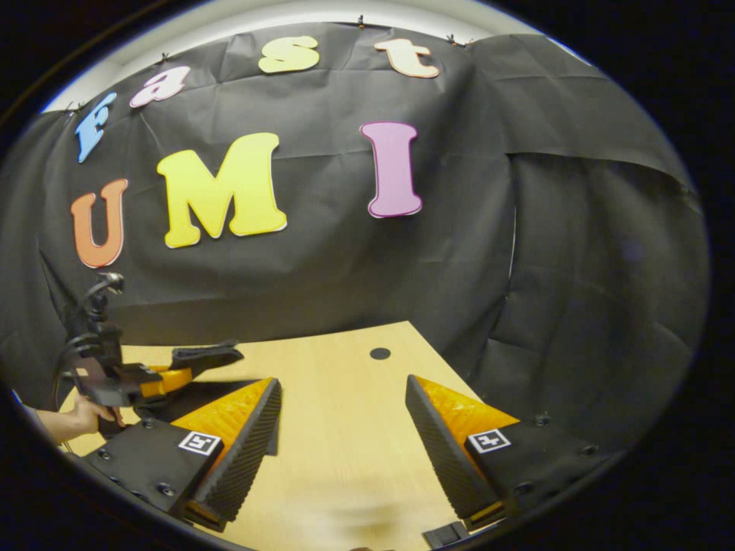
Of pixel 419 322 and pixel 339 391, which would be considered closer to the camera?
pixel 339 391

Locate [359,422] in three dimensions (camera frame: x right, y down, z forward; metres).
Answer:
(-0.007, 0.280, 0.352)

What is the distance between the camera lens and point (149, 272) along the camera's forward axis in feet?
1.800

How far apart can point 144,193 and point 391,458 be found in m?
0.971

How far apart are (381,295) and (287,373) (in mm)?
329

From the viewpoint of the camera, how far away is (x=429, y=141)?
22.35 inches

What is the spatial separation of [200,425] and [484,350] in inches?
33.95

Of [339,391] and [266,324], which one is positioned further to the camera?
[266,324]

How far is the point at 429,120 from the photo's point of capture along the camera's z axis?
55.5 centimetres

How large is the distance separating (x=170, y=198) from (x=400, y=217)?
2.153ft

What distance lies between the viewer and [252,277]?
1.955ft

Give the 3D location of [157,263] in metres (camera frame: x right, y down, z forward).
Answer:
(-0.621, -0.046, 0.549)

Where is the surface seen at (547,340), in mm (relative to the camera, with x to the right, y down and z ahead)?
(533, 205, 568)

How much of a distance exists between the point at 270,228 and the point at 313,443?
0.541m

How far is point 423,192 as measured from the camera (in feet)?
1.963

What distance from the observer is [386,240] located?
62.1cm

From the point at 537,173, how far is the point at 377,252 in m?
0.545

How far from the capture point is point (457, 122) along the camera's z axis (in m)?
0.566

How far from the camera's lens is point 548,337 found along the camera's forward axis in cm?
56.5

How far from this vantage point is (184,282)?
0.575 m

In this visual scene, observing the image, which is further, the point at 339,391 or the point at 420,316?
the point at 420,316
